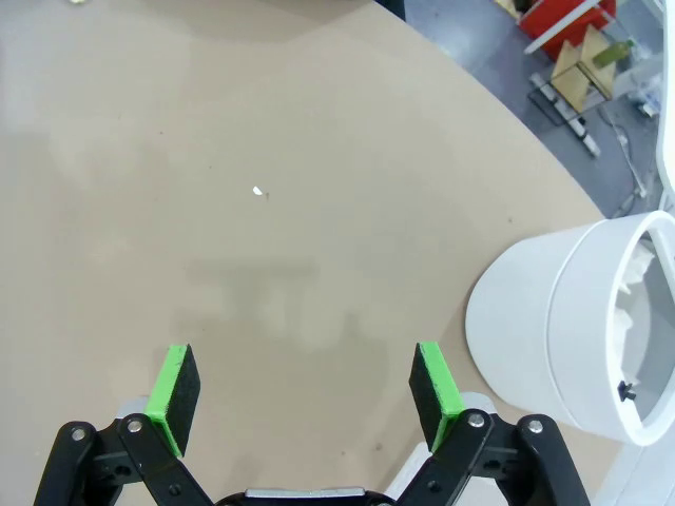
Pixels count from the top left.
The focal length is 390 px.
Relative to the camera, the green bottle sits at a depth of 40.9 inches.
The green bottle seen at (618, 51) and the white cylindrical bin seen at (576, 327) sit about 61.4 inches from each other.
